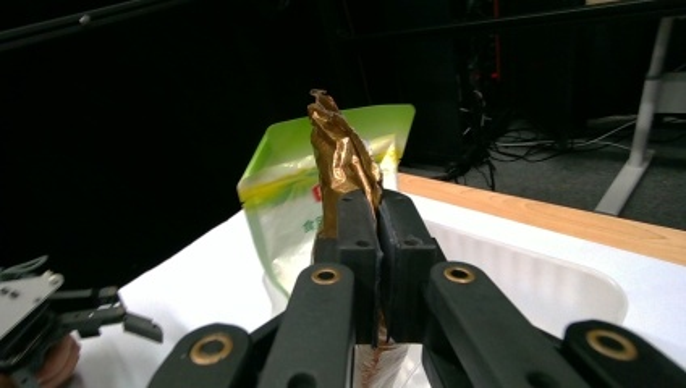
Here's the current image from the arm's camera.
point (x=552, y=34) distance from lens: 1.451 metres
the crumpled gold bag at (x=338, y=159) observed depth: 0.126 metres
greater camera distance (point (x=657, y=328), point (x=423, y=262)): point (x=657, y=328)
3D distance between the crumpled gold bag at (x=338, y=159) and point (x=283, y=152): 0.150 metres
